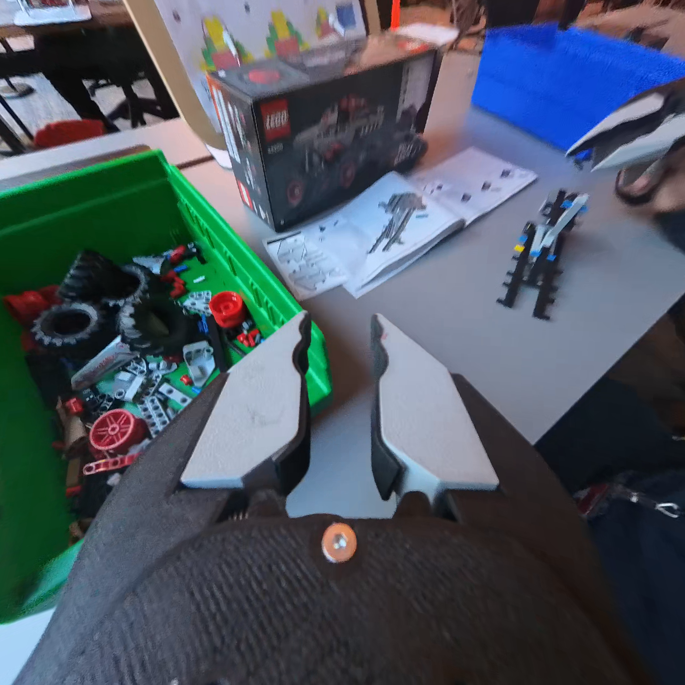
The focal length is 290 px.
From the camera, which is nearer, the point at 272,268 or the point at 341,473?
the point at 341,473

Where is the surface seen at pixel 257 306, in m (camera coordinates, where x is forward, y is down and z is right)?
(0.255, -0.032, -0.076)

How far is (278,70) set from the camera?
300 millimetres

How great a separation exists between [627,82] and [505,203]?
224 mm

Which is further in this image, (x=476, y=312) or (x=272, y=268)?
(x=272, y=268)

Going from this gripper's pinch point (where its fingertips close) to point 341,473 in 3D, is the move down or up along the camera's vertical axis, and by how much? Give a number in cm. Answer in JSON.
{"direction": "down", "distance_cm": 12.0}

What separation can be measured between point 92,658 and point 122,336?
0.836 ft

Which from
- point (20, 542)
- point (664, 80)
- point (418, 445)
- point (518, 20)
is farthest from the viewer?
point (518, 20)

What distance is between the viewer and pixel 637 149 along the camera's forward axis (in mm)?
296

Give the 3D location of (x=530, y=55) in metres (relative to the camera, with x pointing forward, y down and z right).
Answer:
(0.478, -0.478, 0.313)

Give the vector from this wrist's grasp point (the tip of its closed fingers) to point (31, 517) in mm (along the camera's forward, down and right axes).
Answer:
(25, 123, -191)

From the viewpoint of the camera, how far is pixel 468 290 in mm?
335

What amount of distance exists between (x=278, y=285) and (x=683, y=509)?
41.5cm

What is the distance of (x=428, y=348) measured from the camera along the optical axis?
0.959 ft

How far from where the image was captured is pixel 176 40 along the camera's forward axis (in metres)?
0.31

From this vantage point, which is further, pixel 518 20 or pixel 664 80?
pixel 518 20

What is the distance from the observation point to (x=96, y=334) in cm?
25.5

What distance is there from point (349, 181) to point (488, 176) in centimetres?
23.4

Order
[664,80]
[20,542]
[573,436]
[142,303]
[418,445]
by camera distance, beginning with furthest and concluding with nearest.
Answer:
[664,80]
[573,436]
[142,303]
[20,542]
[418,445]

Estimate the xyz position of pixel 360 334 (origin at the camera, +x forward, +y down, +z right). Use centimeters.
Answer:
(30.0, -0.9, 1.9)

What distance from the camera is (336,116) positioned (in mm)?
321

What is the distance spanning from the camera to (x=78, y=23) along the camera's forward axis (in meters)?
1.00

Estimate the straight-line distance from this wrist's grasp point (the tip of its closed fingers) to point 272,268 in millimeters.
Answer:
224

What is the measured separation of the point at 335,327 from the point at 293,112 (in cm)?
22.0

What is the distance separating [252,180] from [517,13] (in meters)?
0.92

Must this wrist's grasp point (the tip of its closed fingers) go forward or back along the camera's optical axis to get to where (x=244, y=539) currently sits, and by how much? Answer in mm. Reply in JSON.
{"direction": "back", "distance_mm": 102}

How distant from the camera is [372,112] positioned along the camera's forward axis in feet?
1.14
